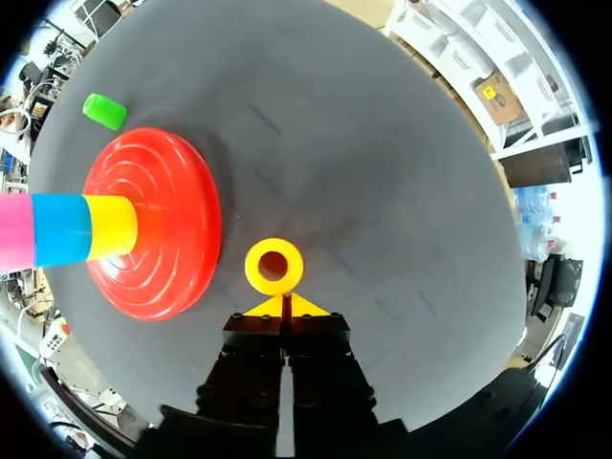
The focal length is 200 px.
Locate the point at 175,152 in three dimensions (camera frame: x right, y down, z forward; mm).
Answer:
(-86, -51, 122)

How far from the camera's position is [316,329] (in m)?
0.073

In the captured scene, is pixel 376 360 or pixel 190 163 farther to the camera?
pixel 376 360

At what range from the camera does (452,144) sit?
14.3cm

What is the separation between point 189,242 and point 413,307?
7.50 inches

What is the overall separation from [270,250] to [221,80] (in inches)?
6.15

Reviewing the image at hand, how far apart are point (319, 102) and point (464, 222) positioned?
0.571ft

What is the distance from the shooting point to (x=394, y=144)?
143 millimetres

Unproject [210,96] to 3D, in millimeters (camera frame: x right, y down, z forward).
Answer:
(-74, -113, 142)

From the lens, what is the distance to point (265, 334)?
0.068 metres

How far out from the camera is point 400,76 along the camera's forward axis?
0.140 m

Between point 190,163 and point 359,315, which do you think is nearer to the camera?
point 190,163

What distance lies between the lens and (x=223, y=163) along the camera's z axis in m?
0.144

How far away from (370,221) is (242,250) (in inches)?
3.88

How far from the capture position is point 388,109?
142mm

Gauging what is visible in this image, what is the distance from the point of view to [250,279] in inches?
5.05

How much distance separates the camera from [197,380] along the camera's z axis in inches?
5.90

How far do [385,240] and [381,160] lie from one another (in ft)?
0.208

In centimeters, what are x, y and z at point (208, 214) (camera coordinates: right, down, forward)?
(-5.9, -0.6, 13.1)

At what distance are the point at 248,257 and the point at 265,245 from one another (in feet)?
0.048
